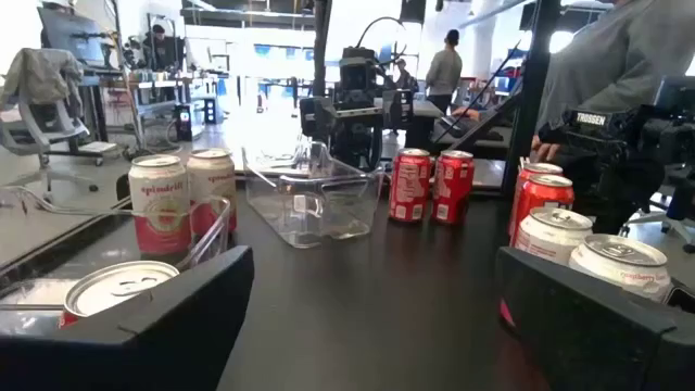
direction to move the red Coca-Cola can at x=408, y=193 to reach the soda can at x=614, y=259, left or right: right
The soda can at x=614, y=259 is the target; the vertical direction the red Coca-Cola can at x=408, y=193 needs to travel in the image is down.
the soda can at x=614, y=259 is the destination; in depth from the camera, the red Coca-Cola can at x=408, y=193 goes closer
